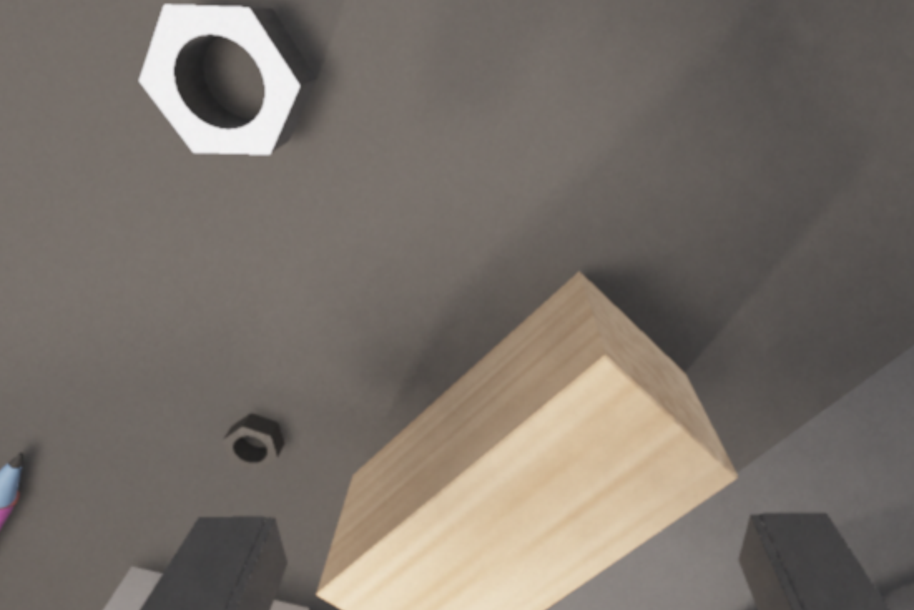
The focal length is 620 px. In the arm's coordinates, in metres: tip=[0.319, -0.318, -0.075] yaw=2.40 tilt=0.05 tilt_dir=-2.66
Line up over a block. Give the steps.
Block: pixel (522, 482)
Spot straight below the gripper: (511, 489)
Error right in the picture ≈ 0.001 m
Error up in the picture ≈ 0.001 m
Picture right, in the arm's axes = (cos(yaw), sin(yaw)) = (cos(2.40), sin(2.40)) = (-0.737, 0.675)
Picture up, in the arm's axes = (-sin(yaw), cos(yaw)) = (-0.675, -0.737)
Move = error right × picture right + error up × picture up = 0.001 × (-0.737, 0.675) + 0.001 × (-0.675, -0.737) = (-0.001, 0.000) m
Target = tip + move = (0.319, -0.318) + (-0.001, 0.000) = (0.318, -0.318) m
Distance to move = √((-0.001)² + 0.000²) = 0.001 m
Lined up already (within 0.02 m)? 0.001 < 0.02, so yes
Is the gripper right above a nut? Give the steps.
Nut: pixel (250, 451)
Spot straight below the gripper: (511, 489)
Error right in the picture ≈ -0.053 m
Error up in the picture ≈ -0.015 m (measured in the arm's xy plane; from this camera angle, the point appears above the landing spot)
Picture right, in the arm's axes = (cos(yaw), sin(yaw)) = (cos(2.40), sin(2.40)) = (-0.737, 0.675)
Picture up, in the arm's axes = (-sin(yaw), cos(yaw)) = (-0.675, -0.737)
Move = error right × picture right + error up × picture up = -0.053 × (-0.737, 0.675) + (-0.015) × (-0.675, -0.737) = (0.049, -0.025) m
Target = tip + move = (0.319, -0.318) + (0.049, -0.025) = (0.368, -0.343) m
Distance to move = √(0.049² + (-0.025)²) = 0.055 m
Lined up (within 0.02 m)? 0.055 ≥ 0.02, so no
